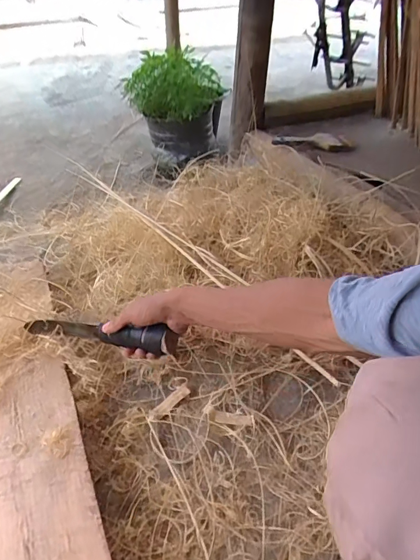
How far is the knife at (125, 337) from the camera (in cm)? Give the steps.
Edges: (27, 331), (178, 337)
Actual span across the line of sight ≈ 24.5 cm
Apparent span = √((178 − 27)² + (337 − 331)²) = 151 px
Focal length ≈ 420 px
Distance = focal length × actual span ÷ apparent span = 420 × 24.5 ÷ 151 = 68.1 cm
